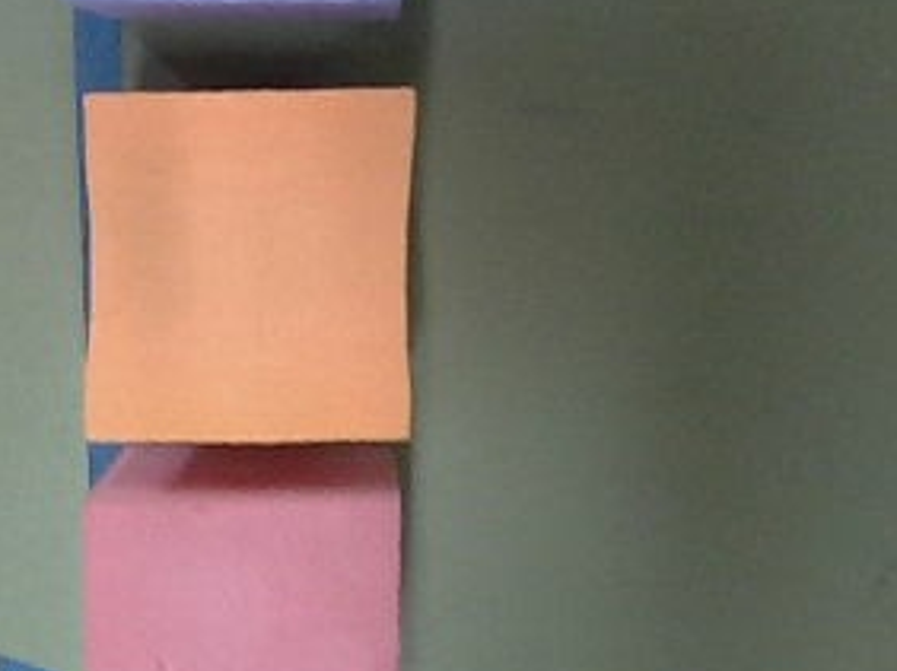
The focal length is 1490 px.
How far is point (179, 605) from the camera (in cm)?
27.7
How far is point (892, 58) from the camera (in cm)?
30.3
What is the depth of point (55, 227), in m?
0.319
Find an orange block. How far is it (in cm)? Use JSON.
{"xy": [252, 208], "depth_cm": 26.0}
